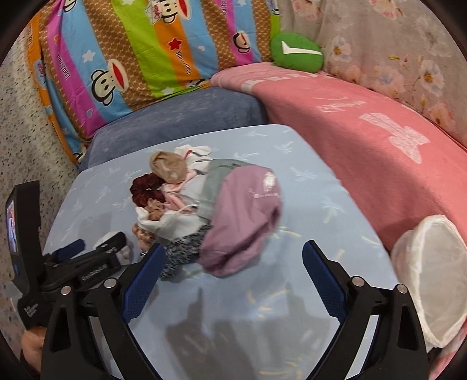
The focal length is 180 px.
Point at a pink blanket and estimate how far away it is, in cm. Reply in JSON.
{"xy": [370, 134], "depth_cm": 32.2}
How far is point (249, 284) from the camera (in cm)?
19.0
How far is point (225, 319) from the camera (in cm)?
16.5
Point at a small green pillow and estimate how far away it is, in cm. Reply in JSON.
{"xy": [292, 50], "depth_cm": 80.7}
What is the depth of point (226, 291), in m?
0.187
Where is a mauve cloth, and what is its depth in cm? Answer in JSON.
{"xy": [248, 203], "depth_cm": 19.5}
